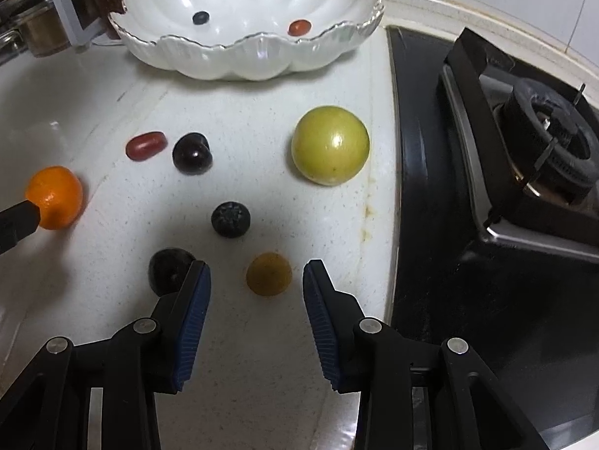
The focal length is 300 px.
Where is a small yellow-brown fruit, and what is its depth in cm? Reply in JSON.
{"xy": [268, 274], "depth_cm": 14.5}
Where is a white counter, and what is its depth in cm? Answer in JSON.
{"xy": [252, 390], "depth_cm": 12.4}
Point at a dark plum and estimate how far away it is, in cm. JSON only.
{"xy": [169, 270], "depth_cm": 14.2}
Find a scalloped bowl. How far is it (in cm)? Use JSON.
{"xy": [252, 55], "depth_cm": 19.8}
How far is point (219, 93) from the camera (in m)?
0.26
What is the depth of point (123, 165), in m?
0.22
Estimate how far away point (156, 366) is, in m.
0.07
